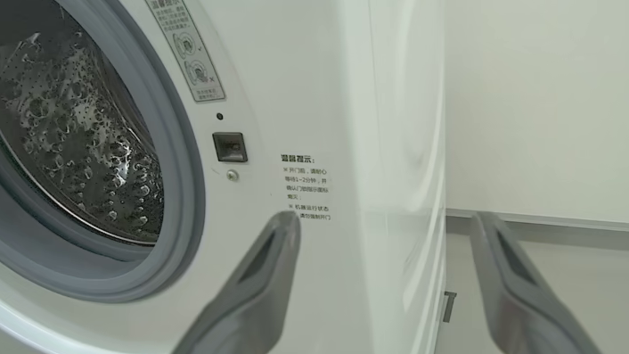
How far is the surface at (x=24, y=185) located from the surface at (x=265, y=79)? 37.3 centimeters
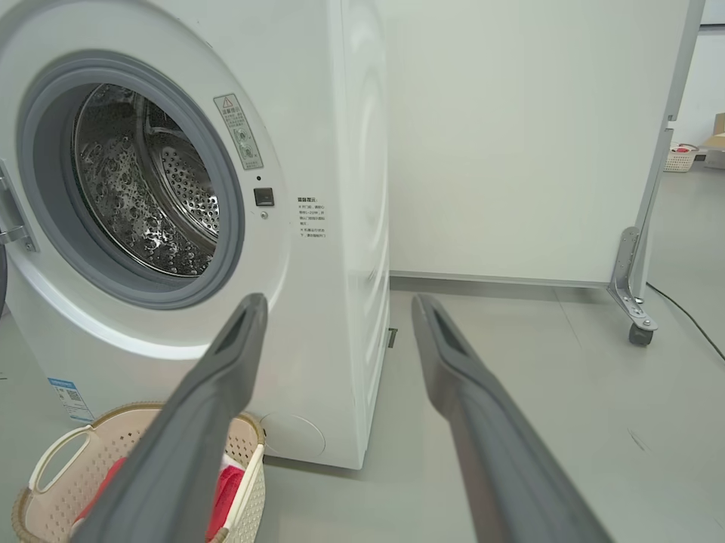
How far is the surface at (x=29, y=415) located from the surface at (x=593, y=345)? 130.5 centimeters
